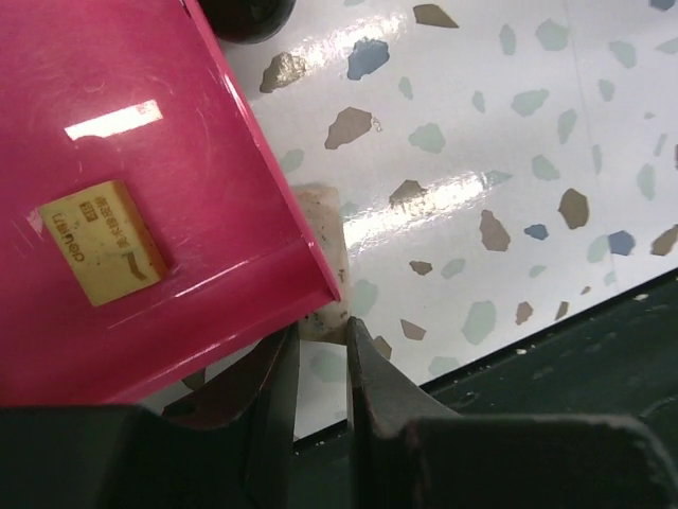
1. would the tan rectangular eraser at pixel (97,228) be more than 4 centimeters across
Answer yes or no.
No
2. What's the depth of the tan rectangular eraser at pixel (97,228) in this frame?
Close to 13 centimeters.
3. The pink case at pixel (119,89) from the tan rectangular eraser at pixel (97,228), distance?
Roughly 5 centimeters.
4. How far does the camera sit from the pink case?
It's about 14 centimeters away.
